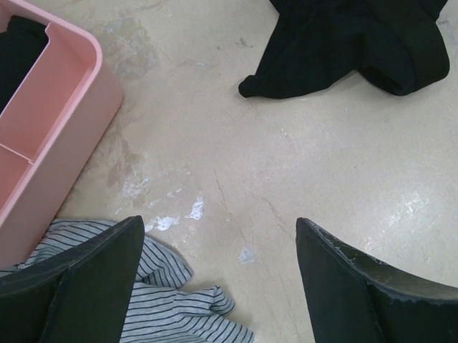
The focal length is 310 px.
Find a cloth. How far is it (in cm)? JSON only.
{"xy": [376, 37], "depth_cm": 28.5}
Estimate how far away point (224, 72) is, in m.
0.344
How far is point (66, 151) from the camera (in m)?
0.272
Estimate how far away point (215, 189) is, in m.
0.328
